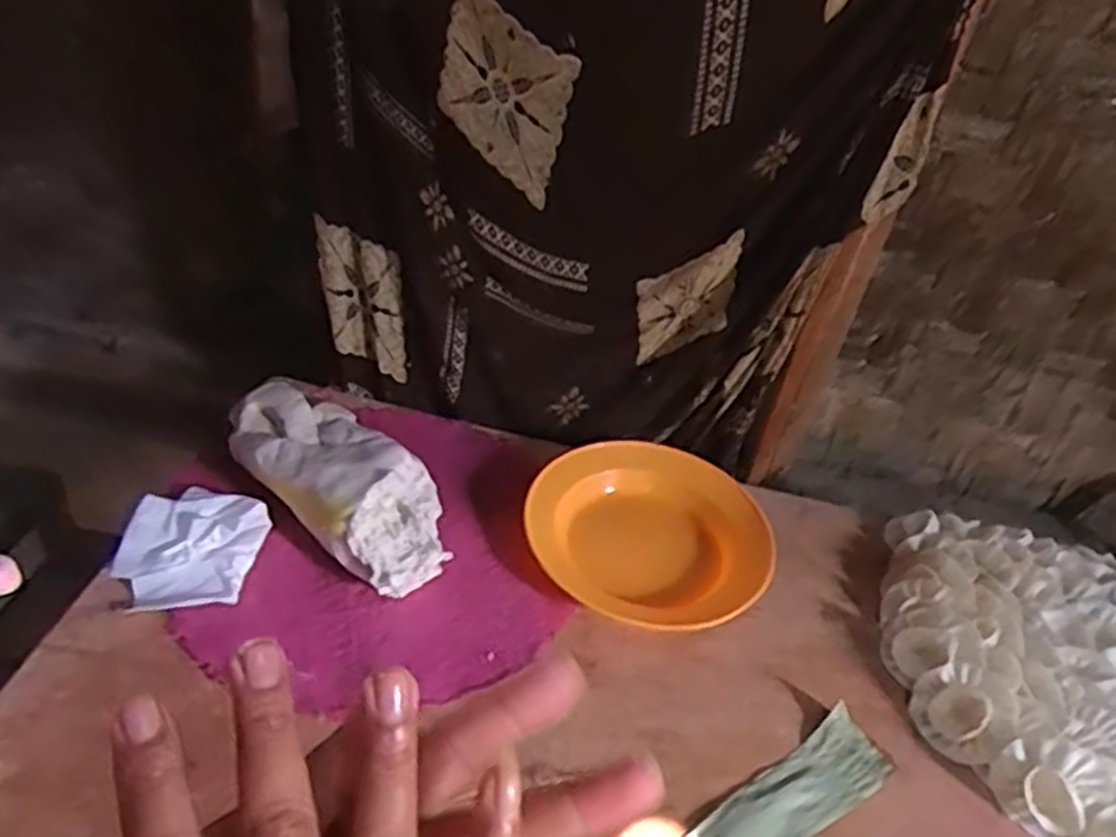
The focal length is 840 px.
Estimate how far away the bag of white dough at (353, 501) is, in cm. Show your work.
Edge pixels: (256, 388), (441, 573)
Physical size ≈ 22.6 cm
Size in the image = √((441 − 256)² + (573 − 388)²) = 262 px
Distance = focal length × physical size ÷ size in the image = 840 × 22.6 ÷ 262 = 72.5 cm
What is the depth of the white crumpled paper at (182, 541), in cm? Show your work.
Edge pixels: (117, 550), (261, 549)
Physical size ≈ 11.6 cm
Size in the image = √((261 − 117)² + (550 − 549)²) = 144 px
Distance = focal length × physical size ÷ size in the image = 840 × 11.6 ÷ 144 = 67.7 cm
